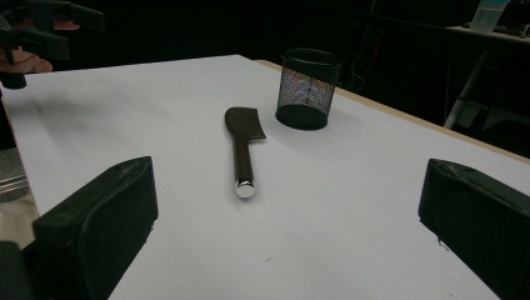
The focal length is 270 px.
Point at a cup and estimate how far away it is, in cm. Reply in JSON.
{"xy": [311, 65], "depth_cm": 35.0}
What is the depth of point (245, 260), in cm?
20.6
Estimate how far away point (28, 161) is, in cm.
28.1
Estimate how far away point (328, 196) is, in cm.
27.8
